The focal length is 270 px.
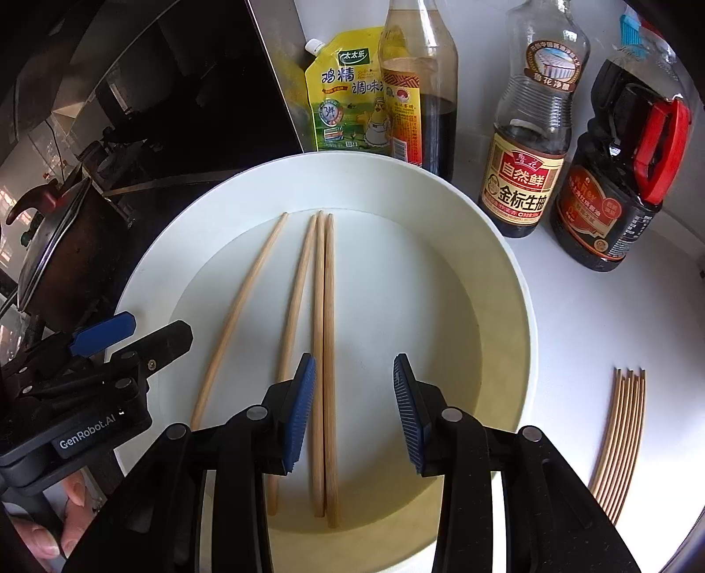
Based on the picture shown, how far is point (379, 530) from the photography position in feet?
0.356

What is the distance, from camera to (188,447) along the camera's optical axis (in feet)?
0.199

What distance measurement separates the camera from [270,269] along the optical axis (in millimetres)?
220

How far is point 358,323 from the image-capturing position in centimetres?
18.6

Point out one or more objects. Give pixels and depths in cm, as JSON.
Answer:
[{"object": "wide round white basin", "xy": [498, 273], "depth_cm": 13.6}]

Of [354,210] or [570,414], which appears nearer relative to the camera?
[570,414]

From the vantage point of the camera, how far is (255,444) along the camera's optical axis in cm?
6.7

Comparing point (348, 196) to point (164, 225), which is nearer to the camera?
point (348, 196)

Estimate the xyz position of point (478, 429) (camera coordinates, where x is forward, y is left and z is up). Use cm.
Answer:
(6.7, -3.7, -3.8)

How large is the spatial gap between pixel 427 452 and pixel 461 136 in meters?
0.348

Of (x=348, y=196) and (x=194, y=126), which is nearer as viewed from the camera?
(x=348, y=196)

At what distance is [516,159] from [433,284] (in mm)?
118

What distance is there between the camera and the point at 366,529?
0.116 m

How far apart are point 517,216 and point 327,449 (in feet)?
0.771

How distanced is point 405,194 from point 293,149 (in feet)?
0.615

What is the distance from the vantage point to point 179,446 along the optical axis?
0.192 ft

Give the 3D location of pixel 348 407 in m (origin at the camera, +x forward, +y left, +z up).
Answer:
(0.160, 0.004, -0.066)

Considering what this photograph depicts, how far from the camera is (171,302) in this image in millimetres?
217
